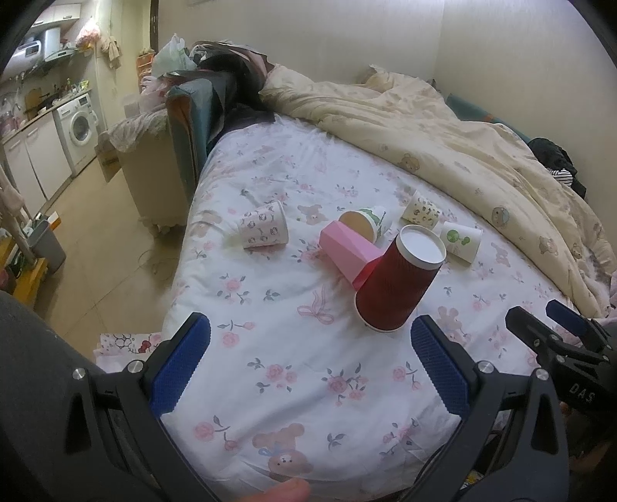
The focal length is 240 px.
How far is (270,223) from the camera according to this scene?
1.128 feet

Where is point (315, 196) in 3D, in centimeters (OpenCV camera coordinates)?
(1.1, -10.8, 49.3)

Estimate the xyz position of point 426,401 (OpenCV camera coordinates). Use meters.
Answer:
(0.137, 0.180, 0.212)

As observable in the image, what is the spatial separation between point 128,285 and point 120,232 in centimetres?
40.6

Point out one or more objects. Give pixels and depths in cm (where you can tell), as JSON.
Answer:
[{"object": "pink cup", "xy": [347, 251], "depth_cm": 32.0}, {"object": "washing machine", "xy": [81, 128]}, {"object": "red ribbed cup", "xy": [397, 282], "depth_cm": 24.7}]

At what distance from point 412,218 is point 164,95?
0.903 m

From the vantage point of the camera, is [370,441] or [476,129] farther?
[476,129]

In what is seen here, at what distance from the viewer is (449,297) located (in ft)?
1.114

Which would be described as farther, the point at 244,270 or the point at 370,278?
the point at 244,270

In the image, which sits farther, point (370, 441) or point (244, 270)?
point (244, 270)

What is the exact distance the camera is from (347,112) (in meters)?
0.727

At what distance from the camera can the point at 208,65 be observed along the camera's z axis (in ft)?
2.697

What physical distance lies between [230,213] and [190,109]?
28.6cm

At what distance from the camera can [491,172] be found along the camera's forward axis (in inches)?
22.56

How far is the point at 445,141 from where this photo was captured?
2.371ft

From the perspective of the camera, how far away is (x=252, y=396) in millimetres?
207

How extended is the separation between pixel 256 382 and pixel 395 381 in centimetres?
16.2

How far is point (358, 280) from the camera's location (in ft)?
1.068
